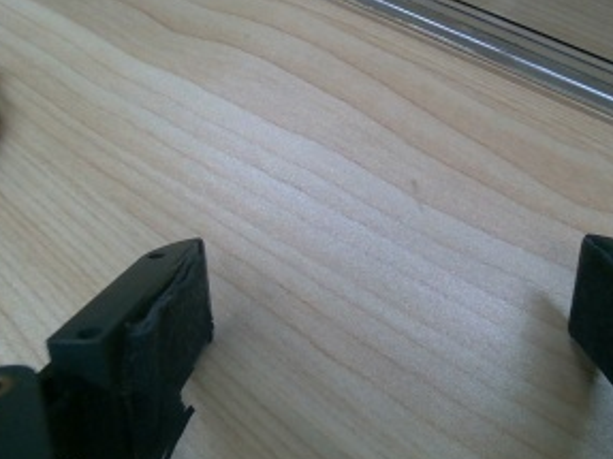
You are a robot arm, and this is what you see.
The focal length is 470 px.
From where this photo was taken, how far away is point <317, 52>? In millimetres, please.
Depth: 146 millimetres.
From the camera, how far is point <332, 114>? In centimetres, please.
I'd say 13.3 centimetres.
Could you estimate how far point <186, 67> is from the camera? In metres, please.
That's 0.147 metres.
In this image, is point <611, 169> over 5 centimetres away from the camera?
yes
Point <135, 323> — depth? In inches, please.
Looks like 2.5 inches.
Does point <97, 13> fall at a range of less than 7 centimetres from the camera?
no
